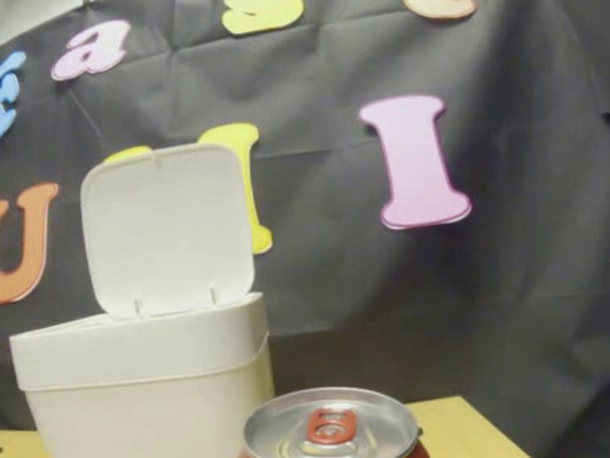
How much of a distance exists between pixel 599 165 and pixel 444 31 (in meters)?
0.466

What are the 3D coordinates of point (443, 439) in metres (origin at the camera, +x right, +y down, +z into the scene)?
(0.208, 0.349, 0.540)

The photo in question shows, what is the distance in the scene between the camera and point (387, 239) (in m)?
0.779

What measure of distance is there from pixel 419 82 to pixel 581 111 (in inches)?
13.79

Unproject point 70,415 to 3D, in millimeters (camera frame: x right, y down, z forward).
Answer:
(-180, 142, 254)

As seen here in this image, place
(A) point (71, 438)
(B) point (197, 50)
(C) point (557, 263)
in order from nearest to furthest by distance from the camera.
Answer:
(A) point (71, 438) → (C) point (557, 263) → (B) point (197, 50)

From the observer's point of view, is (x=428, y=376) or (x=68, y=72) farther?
(x=68, y=72)

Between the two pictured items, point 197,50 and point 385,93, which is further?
point 197,50

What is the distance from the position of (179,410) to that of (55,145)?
923 millimetres

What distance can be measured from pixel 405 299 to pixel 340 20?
29.18 inches

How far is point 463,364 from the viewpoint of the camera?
0.732m

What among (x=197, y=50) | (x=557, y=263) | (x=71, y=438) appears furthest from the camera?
(x=197, y=50)

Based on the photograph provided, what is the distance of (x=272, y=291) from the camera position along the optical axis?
789mm

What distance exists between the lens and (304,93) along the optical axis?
0.872 m

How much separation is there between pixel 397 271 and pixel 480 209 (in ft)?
0.691

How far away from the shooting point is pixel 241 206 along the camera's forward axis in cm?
47.0

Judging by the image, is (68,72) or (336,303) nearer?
(336,303)

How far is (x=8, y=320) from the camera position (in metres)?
0.823

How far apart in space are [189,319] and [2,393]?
93.4 centimetres

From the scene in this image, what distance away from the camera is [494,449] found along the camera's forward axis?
18.62 inches

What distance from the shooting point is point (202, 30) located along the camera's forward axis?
3.092 ft

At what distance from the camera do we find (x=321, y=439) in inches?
4.14

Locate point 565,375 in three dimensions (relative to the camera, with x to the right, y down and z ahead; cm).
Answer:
(51.3, 29.8, 67.8)
